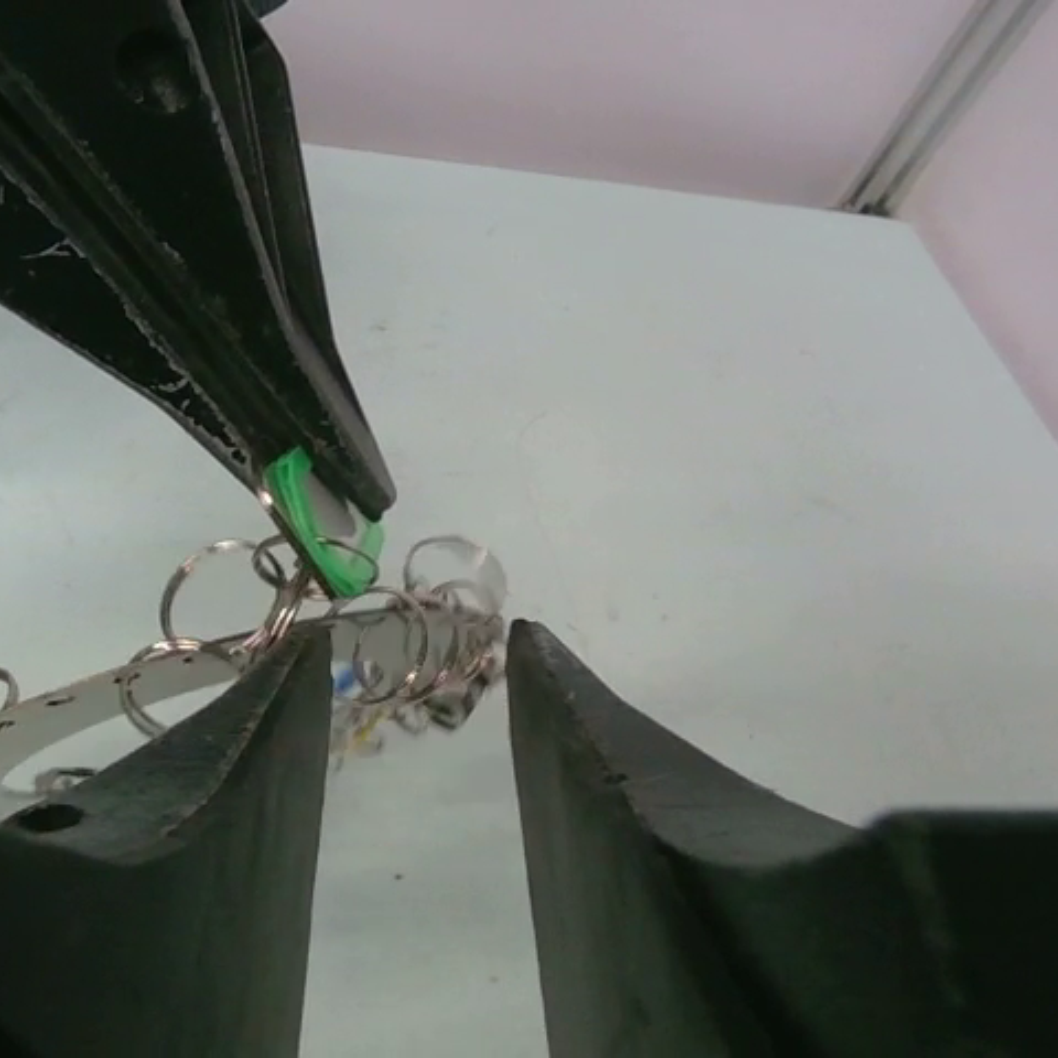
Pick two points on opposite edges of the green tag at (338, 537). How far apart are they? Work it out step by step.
Real size ≈ 2.3 cm
Edge pixels: (282, 454), (371, 585)
Size in the image = √((371 - 282)² + (585 - 454)²) = 158 px
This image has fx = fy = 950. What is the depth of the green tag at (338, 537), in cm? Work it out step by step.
Depth = focal length × real size / size in the image = 950 × 2.3 / 158 = 13.8 cm
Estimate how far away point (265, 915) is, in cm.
8.7
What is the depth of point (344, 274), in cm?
55.9
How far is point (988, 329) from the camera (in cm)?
69.6
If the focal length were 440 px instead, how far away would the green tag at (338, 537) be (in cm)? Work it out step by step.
Depth = focal length × real size / size in the image = 440 × 2.3 / 158 = 6.4 cm
